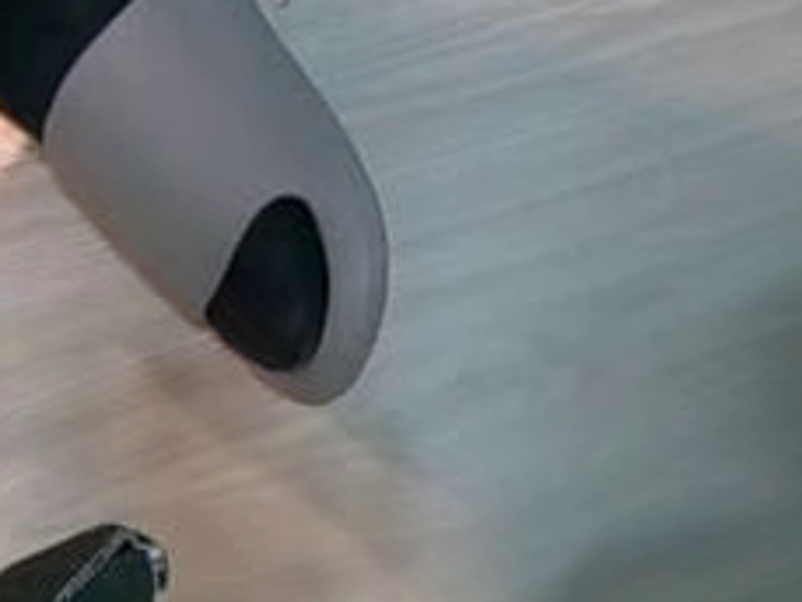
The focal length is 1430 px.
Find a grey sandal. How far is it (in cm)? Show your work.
Location: (190, 124)
Opposite edges: (75, 194), (291, 58)
Size in pixels = sqrt((291 - 75)^2 + (194 - 58)^2) = 255 px
Real size: about 9.6 cm
Depth = focal length * real size / size in pixels = 1430 * 9.6 / 255 = 53.8 cm
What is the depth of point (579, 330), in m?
0.596
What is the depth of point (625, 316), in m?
0.599
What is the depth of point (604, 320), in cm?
59.8
